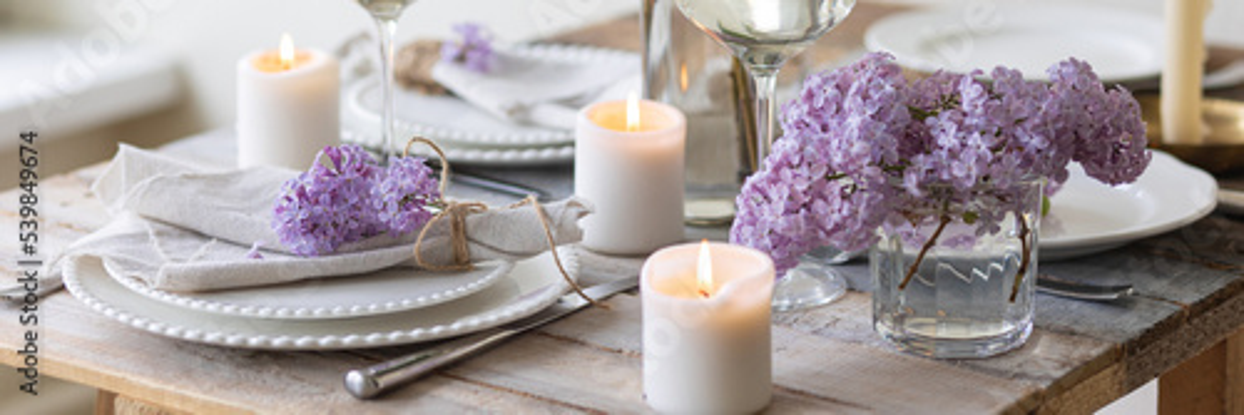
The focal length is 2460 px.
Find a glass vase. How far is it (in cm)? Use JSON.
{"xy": [959, 282], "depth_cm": 127.6}
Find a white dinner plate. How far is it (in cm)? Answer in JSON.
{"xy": [329, 334], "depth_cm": 129.1}
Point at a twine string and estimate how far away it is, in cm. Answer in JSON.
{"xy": [461, 227], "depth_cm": 134.8}
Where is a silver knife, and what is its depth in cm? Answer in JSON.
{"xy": [468, 344], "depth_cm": 128.2}
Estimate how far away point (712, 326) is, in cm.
118.4
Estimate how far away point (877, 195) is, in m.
1.218
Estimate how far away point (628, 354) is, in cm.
128.9
